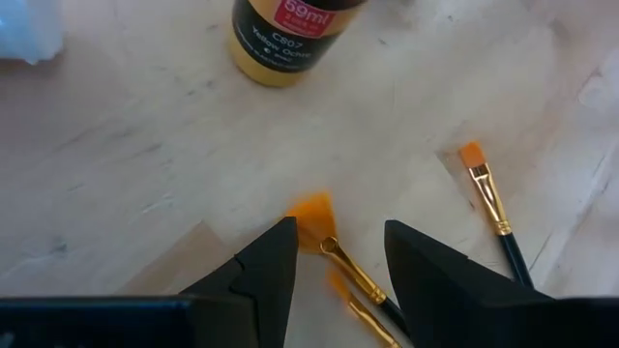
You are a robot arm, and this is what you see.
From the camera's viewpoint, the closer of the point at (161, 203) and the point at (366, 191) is the point at (161, 203).
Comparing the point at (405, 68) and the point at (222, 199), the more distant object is the point at (405, 68).
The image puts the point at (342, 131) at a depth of 12.3 centimetres.
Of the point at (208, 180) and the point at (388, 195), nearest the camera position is the point at (208, 180).
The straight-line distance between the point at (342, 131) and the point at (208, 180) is 5.4 centimetres.
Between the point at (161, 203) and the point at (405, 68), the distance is 11.4 centimetres.
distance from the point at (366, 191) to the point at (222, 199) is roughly 5.5 centimetres
